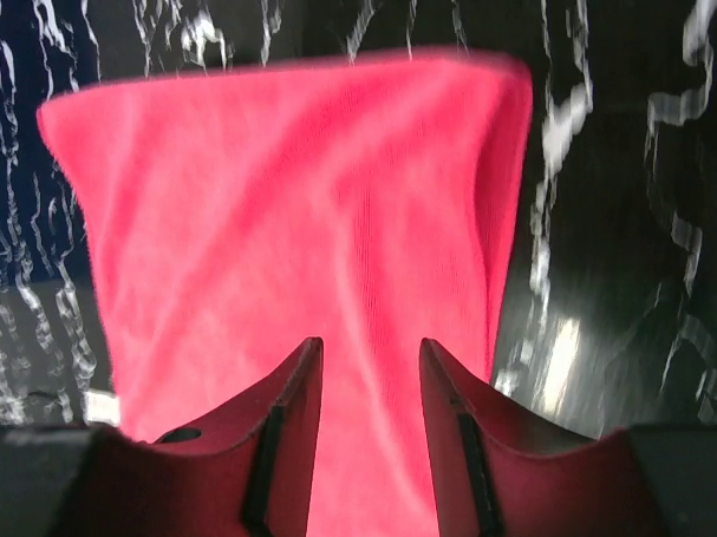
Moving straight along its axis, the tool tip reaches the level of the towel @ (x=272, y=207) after eleven centimetres.
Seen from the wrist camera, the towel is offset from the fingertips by five centimetres left.
